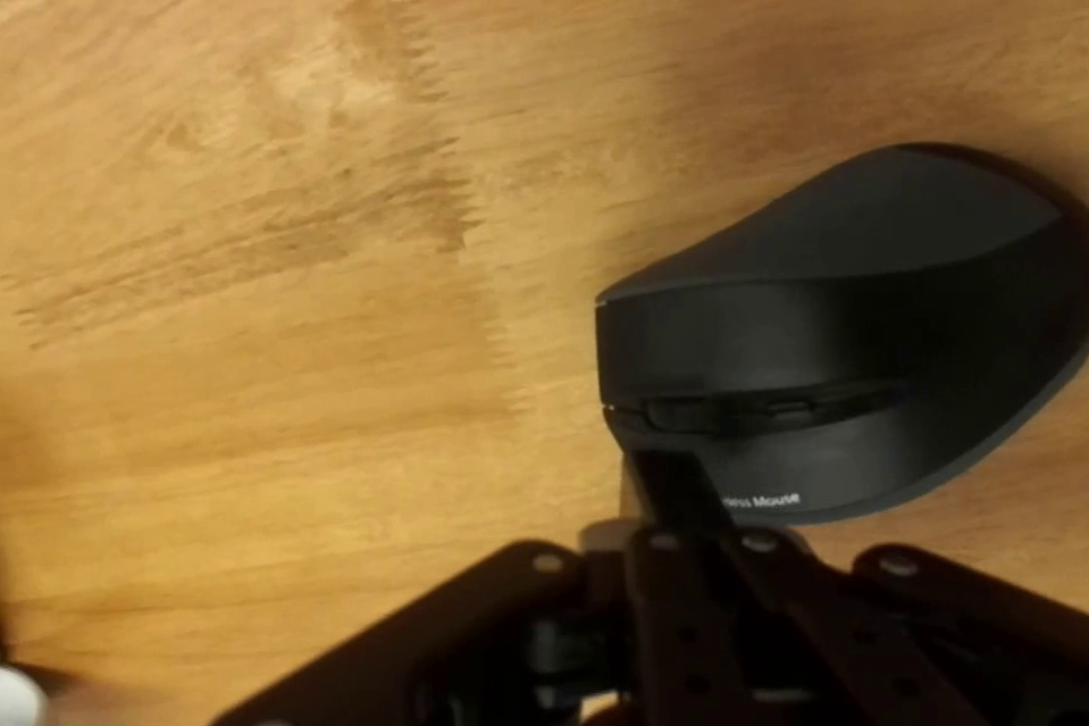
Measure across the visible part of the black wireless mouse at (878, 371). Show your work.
Physical size ≈ 6.6 cm
Opposite edges: (784, 195), (939, 484)
Size in pixels = √((939 − 784)² + (484 − 195)²) = 328 px
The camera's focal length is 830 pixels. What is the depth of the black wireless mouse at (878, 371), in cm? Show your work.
Depth = focal length × physical size / size in pixels = 830 × 6.6 / 328 = 16.7 cm
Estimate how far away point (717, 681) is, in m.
0.089
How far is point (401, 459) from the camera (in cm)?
23.1
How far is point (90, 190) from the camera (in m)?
0.217
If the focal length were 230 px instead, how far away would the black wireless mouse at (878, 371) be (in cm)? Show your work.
Depth = focal length × physical size / size in pixels = 230 × 6.6 / 328 = 4.6 cm
